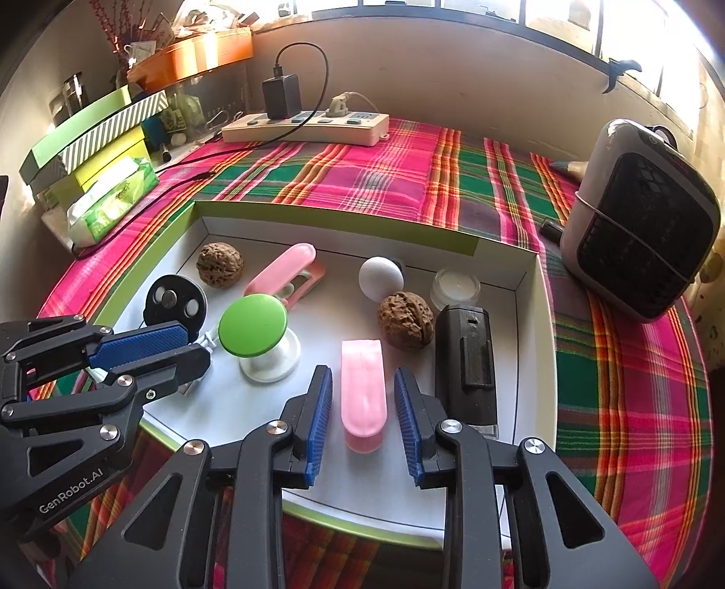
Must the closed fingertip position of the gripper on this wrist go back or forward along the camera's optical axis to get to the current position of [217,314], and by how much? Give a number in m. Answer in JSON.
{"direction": "forward", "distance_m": 0.028}

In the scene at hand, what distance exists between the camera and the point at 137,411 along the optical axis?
77mm

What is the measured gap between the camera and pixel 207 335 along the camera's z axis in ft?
0.463

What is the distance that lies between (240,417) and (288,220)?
122mm

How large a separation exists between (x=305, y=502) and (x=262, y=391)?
59mm

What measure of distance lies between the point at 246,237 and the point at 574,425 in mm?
250

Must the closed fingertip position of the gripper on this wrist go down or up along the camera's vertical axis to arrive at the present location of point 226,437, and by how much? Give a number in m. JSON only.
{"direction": "down", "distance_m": 0.029}

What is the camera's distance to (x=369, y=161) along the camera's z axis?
0.272 meters

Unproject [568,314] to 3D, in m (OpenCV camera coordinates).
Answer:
(0.143, 0.007, 0.153)

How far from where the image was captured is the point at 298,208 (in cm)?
16.2

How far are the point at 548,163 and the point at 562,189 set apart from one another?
87 mm

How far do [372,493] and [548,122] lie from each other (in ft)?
1.768

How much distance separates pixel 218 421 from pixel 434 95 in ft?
1.724

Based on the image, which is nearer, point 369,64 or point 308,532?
point 308,532

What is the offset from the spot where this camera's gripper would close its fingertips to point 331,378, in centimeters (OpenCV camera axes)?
(-1.4, -0.2, -0.5)

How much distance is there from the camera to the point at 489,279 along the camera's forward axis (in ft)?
0.528

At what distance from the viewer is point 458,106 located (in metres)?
0.369

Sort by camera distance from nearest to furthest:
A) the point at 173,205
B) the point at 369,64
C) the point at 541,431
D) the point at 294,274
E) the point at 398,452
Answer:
the point at 541,431
the point at 398,452
the point at 294,274
the point at 173,205
the point at 369,64

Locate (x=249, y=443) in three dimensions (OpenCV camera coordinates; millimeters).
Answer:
(-31, 40, 68)

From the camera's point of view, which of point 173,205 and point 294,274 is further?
point 173,205

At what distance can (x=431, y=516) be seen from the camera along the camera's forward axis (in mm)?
92

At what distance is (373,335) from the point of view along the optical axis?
147 mm

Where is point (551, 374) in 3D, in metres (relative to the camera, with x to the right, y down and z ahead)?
(0.081, 0.030, 0.096)

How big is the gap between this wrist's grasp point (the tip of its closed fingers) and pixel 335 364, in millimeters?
17

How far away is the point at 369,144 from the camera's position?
30.0cm

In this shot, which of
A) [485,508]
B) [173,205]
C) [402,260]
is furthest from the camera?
[173,205]
